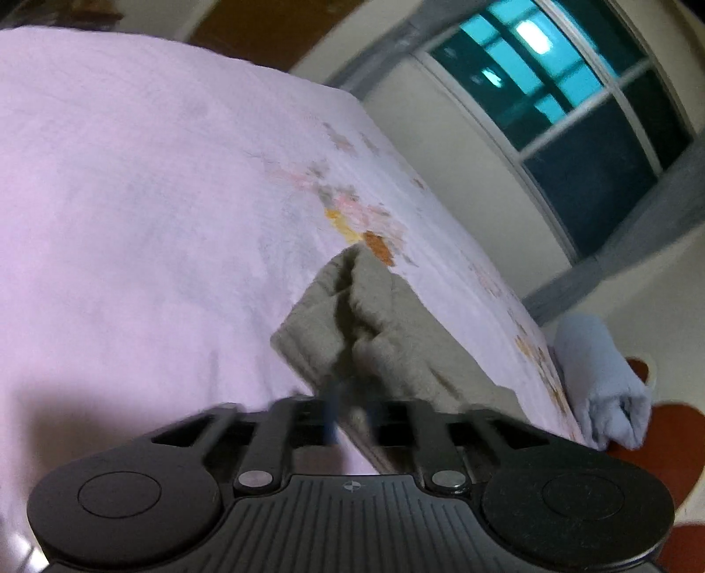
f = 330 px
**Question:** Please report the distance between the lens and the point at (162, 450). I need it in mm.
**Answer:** approximately 64 millimetres

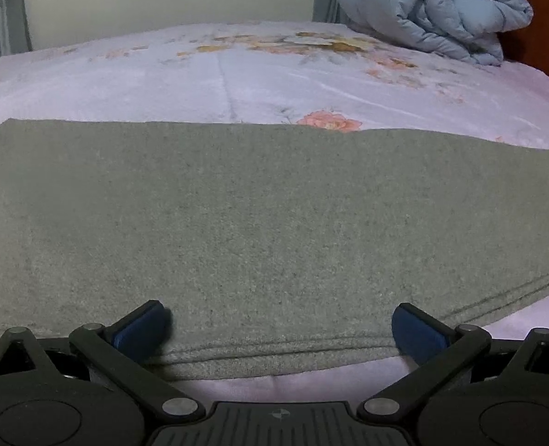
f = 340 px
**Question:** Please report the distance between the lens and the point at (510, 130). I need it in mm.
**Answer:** approximately 361 millimetres

